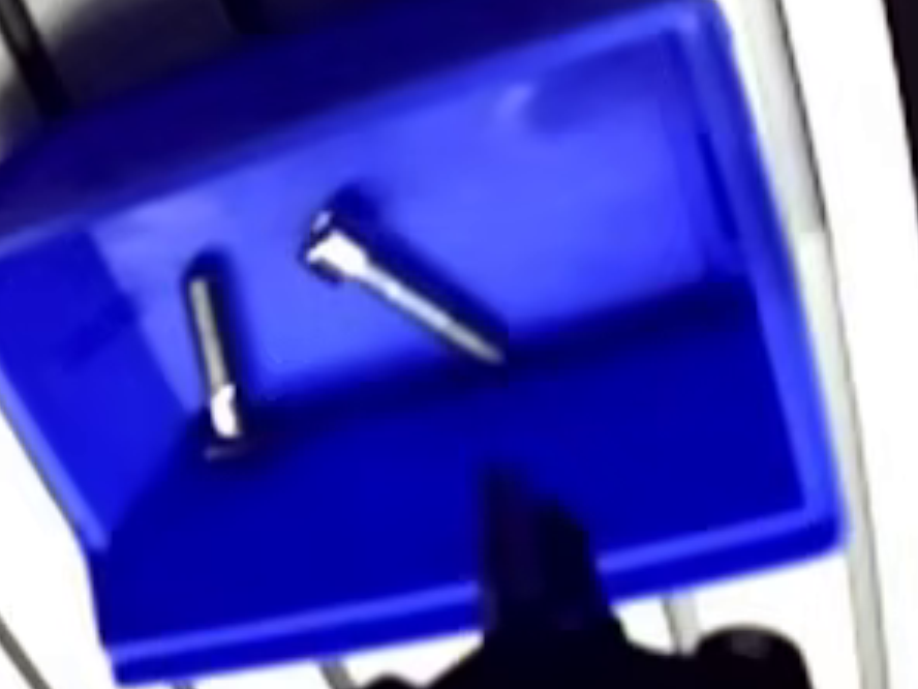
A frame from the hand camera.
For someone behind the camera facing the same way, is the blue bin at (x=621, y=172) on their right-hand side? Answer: yes
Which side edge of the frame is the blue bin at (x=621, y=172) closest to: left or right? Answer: right
